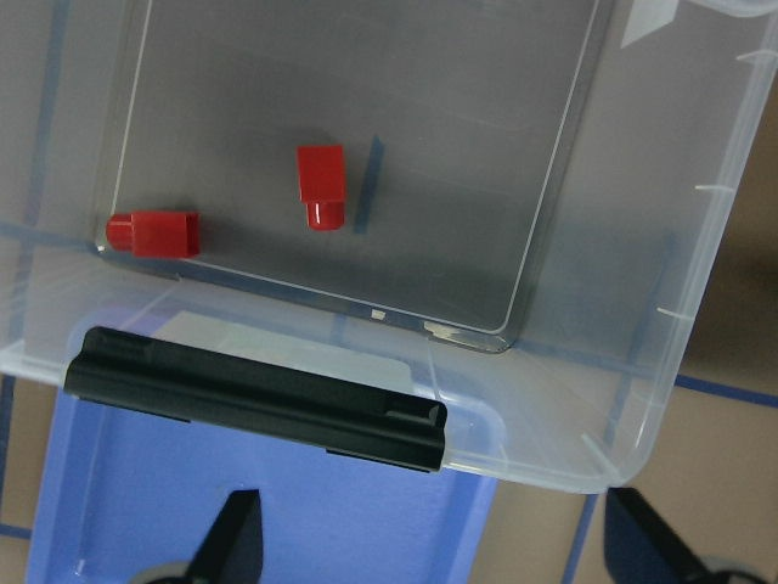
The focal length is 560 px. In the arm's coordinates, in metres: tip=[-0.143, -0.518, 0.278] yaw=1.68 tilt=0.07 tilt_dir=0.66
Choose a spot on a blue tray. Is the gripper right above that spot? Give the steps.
Blue tray: at (157, 511)
Going straight down, the gripper lands at: (394, 308)
Gap right in the picture ≈ -0.193 m
Gap up in the picture ≈ -0.164 m
Picture right, in the arm's axes = (cos(yaw), sin(yaw)) = (cos(1.68), sin(1.68)) = (-0.109, 0.994)
Picture up, in the arm's axes = (-sin(yaw), cos(yaw)) = (-0.994, -0.109)
Move = gap right * picture right + gap up * picture up = -0.193 * (-0.109, 0.994) + (-0.164) * (-0.994, -0.109) = (0.184, -0.174) m
New position = tip + move = (-0.143, -0.518) + (0.184, -0.174) = (0.041, -0.692) m
Distance to move = sqrt(0.184^2 + (-0.174)^2) = 0.253 m
Lined up (within 0.02 m)? 0.253 >= 0.02, so no
